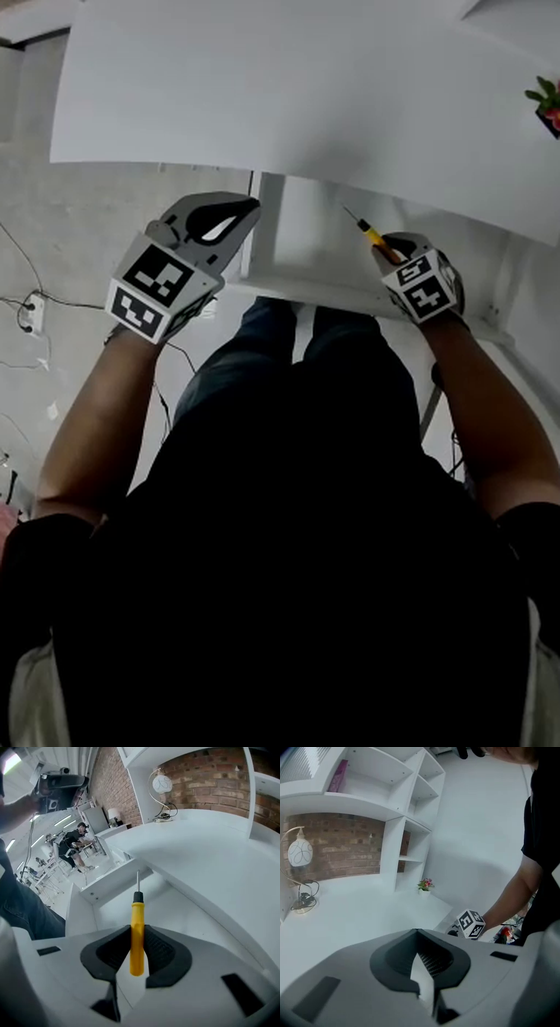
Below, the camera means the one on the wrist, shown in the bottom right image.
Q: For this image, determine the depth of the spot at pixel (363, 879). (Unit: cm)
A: Close to 57.6cm.
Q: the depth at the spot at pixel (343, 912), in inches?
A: That's 12.1in.
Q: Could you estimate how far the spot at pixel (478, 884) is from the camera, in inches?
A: The spot at pixel (478, 884) sits about 24.8in away.
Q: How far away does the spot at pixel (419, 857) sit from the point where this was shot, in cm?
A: Close to 72.0cm.
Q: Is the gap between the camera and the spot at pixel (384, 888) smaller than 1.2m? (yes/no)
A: Yes
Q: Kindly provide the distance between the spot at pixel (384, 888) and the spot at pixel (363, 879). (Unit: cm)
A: Roughly 18.5cm in a straight line.
